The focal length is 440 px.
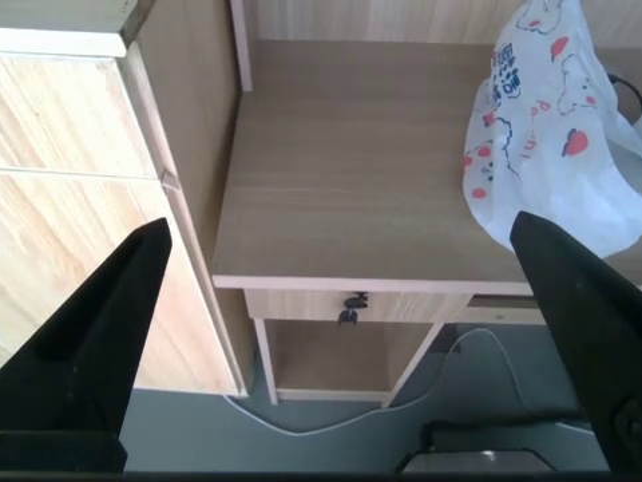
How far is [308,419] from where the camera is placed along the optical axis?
1049mm

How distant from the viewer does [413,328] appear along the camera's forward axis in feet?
2.554

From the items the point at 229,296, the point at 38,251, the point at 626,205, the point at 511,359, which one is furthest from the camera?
the point at 511,359

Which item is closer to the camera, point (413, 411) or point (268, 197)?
point (268, 197)

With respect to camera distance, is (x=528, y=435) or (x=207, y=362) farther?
(x=528, y=435)

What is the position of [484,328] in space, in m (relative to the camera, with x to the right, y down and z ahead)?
(0.431, 0.236, 1.218)

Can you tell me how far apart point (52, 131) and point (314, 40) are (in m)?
0.492

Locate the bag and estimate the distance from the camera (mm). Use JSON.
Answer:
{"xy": [553, 134], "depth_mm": 457}

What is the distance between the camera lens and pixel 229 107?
23.98 inches

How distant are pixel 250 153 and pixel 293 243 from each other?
0.153m

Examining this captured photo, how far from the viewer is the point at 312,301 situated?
542 millimetres

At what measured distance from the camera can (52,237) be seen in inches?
19.34

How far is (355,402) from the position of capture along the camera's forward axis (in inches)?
42.55

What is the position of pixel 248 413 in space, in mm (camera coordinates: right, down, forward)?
(-178, 410, 1048)

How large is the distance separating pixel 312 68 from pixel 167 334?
47.8 cm

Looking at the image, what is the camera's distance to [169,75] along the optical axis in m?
0.382

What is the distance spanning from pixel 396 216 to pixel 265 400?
716 millimetres

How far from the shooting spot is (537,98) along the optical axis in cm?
49.2
